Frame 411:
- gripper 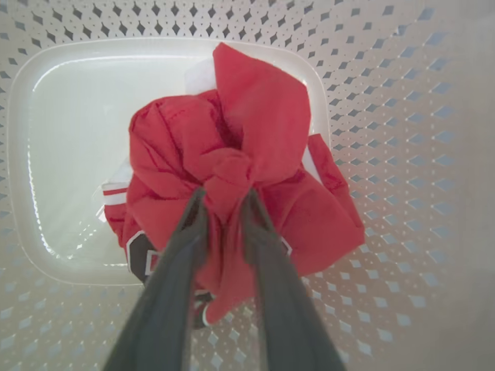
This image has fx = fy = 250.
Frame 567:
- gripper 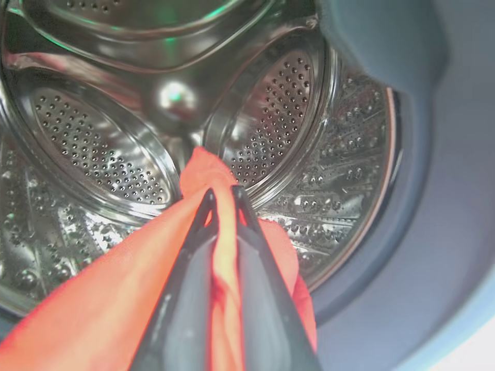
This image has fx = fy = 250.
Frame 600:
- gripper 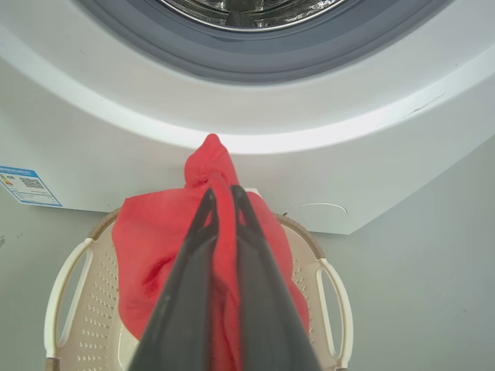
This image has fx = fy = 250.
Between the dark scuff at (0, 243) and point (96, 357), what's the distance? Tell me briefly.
Looks like 27.1 centimeters.
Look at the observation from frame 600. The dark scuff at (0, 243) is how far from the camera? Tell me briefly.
Its depth is about 39.4 centimeters.
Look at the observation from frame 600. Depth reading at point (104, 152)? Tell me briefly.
It's 30.0 centimeters away.
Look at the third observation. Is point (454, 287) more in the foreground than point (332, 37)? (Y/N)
N
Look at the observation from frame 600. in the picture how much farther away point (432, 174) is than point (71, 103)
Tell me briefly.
11.6 centimeters, approximately.
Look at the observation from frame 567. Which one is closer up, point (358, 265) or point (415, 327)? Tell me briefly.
Point (415, 327) is closest.
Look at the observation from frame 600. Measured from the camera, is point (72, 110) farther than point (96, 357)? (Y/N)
N
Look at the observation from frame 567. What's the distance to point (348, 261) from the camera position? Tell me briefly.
I'd say 21.6 centimeters.
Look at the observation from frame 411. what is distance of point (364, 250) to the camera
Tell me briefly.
That's 18.6 centimeters.
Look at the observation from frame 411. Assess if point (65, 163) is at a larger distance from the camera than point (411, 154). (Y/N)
Y
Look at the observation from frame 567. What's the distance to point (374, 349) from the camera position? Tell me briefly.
Maybe 17.7 centimeters.
